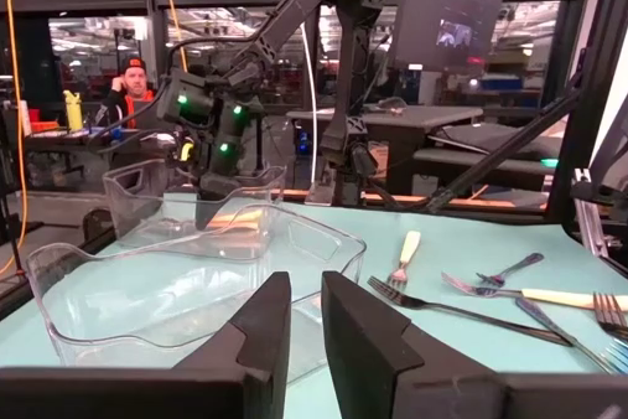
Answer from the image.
sideways and up-down gripper shift to the dark fork located at (x=418, y=305) = 16.1 centimeters to the right / 19.3 centimeters down
the dark fork located at (x=418, y=305) forward separation from fingertips along the approach axis = 29.6 centimeters
